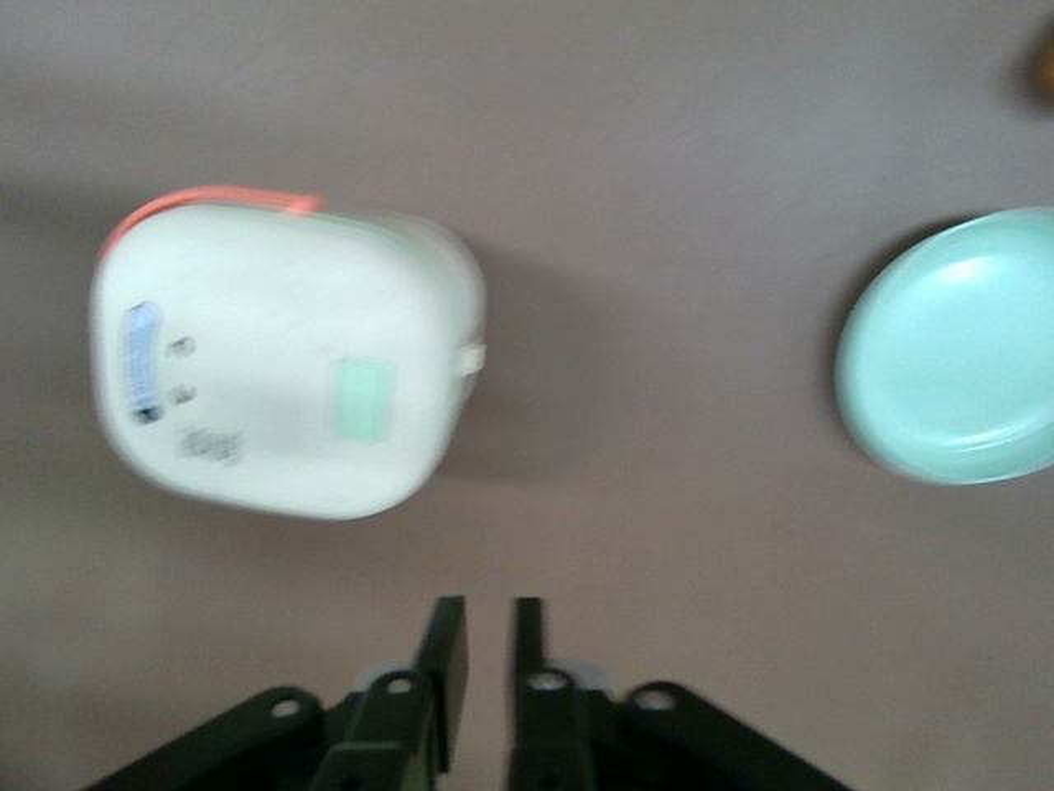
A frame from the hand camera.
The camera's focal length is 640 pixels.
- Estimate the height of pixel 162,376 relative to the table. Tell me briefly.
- Pixel 162,376 is 0.181 metres above the table.
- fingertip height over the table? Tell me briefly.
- To bring its tips level with the table, the hand must descend 0.353 metres.
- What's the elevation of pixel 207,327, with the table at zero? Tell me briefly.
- Relative to the table, the height of pixel 207,327 is 0.181 metres.
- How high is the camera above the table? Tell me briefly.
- The lens's height over the table is 0.484 metres.
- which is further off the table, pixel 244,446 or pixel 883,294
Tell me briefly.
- The one that's higher is pixel 244,446.
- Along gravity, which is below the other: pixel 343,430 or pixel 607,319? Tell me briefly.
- The one that's lower is pixel 607,319.
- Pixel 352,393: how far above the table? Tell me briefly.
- Relative to the table, the height of pixel 352,393 is 0.177 metres.
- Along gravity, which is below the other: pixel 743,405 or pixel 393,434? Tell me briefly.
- The one that's lower is pixel 743,405.
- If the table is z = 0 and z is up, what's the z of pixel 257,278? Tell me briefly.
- Relative to the table, the height of pixel 257,278 is 0.179 metres.
